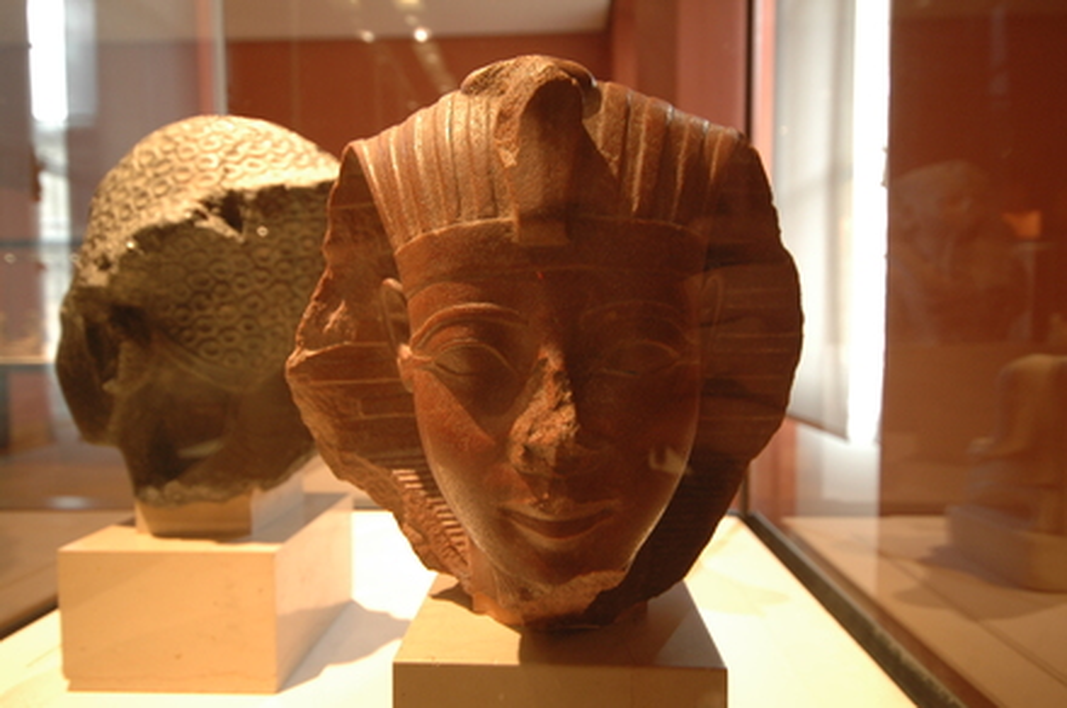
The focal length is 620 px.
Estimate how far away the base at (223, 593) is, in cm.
44.7
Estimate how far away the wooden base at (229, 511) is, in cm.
44.9
